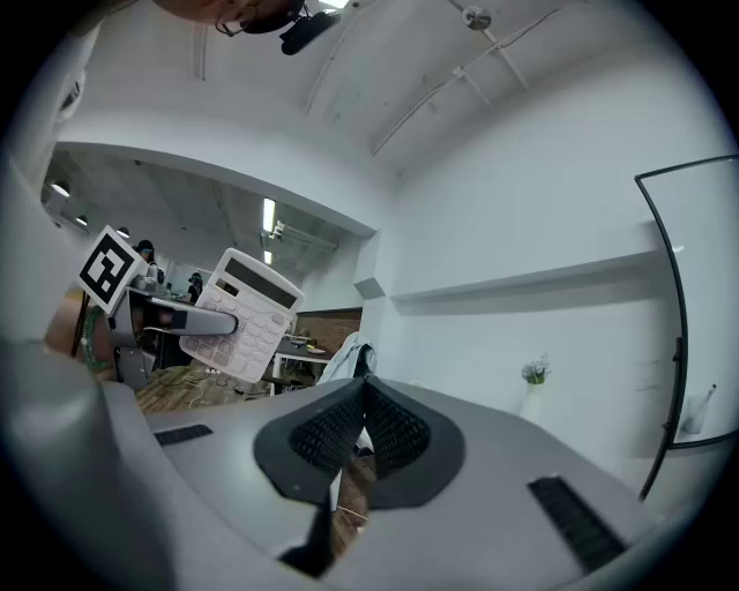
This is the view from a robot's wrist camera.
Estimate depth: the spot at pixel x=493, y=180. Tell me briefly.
That's 92.3 cm.
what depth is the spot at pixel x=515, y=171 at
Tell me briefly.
About 78.6 cm from the camera.
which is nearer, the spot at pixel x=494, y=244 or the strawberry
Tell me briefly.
I can't see the strawberry here.
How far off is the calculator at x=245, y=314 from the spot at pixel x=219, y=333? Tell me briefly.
Estimated: 3.8 cm.
